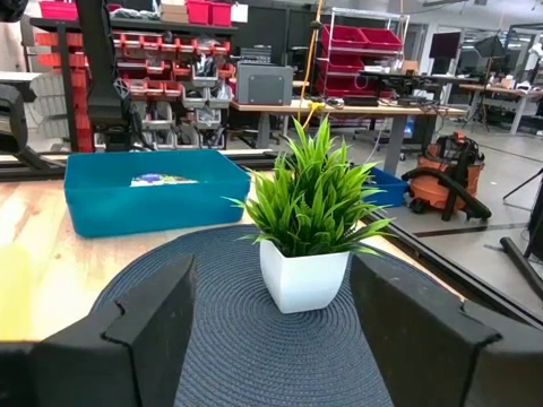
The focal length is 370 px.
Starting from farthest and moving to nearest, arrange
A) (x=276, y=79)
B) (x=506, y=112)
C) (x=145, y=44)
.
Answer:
(x=506, y=112) > (x=276, y=79) > (x=145, y=44)

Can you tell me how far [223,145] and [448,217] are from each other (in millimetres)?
1679

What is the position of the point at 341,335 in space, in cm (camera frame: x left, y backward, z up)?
(-6.2, -33.9, -12.0)

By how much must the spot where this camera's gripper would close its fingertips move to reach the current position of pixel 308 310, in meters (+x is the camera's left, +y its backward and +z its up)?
(-0.035, -0.257, -0.087)

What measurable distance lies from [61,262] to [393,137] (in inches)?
119.66

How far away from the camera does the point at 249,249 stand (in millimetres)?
468

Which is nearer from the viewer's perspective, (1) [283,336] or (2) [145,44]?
(1) [283,336]

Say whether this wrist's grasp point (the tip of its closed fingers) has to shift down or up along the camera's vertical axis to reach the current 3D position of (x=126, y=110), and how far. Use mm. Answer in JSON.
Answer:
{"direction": "up", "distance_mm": 194}

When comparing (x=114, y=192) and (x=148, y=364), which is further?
(x=114, y=192)

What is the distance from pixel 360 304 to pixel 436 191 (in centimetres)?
286.6

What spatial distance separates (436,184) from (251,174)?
233.4cm

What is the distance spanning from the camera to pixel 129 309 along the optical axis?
0.067 metres

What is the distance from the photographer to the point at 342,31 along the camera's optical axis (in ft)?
11.671

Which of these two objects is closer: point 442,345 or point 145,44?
point 442,345

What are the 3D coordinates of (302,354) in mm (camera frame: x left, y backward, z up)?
(-26, -312, -128)

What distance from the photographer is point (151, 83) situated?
2.084 meters

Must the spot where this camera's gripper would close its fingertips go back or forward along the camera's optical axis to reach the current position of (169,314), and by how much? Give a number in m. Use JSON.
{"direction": "back", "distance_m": 0.035}

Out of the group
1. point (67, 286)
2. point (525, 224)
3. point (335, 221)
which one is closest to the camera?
point (335, 221)

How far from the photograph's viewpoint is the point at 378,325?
91mm

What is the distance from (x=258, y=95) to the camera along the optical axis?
7.413ft

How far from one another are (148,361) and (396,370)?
0.055 meters

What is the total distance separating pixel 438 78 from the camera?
11.596 ft

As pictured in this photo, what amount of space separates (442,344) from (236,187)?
45.6 cm

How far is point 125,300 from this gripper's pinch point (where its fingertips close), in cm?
4.9

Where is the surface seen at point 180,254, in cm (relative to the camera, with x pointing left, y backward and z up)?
(11.2, -44.1, -6.3)

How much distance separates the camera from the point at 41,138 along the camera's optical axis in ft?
9.062

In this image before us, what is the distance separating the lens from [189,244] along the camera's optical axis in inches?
18.35
